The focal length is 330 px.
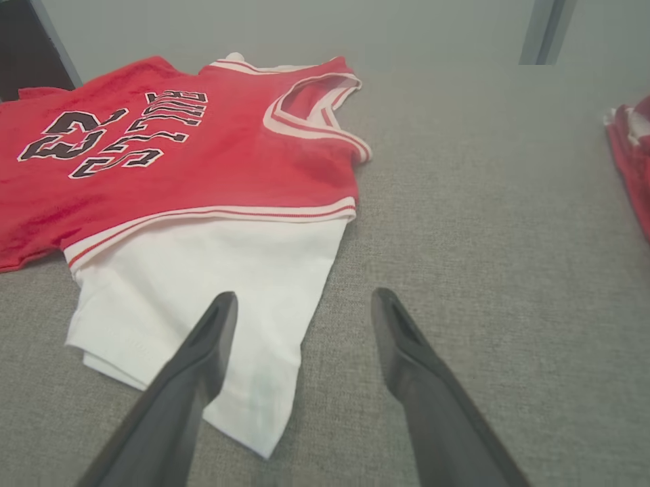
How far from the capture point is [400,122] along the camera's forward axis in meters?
0.270

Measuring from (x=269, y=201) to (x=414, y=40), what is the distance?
605 millimetres

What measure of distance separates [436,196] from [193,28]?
0.701 metres

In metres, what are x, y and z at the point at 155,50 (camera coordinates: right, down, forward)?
(-0.351, -0.400, 0.688)

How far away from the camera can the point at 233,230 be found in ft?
0.563

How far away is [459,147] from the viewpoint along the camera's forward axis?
0.775ft

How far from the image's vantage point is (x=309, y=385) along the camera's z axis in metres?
0.134

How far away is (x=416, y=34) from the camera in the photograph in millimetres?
639

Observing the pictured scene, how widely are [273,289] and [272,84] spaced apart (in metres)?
0.251

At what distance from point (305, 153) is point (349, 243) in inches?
2.78

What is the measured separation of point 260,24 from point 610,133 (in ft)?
2.069

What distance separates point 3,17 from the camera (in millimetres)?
990

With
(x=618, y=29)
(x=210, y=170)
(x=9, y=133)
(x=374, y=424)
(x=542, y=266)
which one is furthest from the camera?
(x=618, y=29)

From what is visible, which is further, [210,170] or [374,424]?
[210,170]

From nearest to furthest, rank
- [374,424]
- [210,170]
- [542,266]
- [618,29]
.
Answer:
1. [374,424]
2. [542,266]
3. [210,170]
4. [618,29]

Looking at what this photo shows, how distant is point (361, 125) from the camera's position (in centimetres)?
27.2

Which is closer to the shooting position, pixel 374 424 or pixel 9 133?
pixel 374 424

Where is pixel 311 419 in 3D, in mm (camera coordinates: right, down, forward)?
(-5, 69, 126)

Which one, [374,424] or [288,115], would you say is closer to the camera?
[374,424]

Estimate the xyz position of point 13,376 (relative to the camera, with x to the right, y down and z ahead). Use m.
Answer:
(-0.152, 0.064, 0.143)

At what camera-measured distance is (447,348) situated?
0.138 meters

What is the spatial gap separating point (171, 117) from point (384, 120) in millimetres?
181

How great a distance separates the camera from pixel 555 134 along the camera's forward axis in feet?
0.797
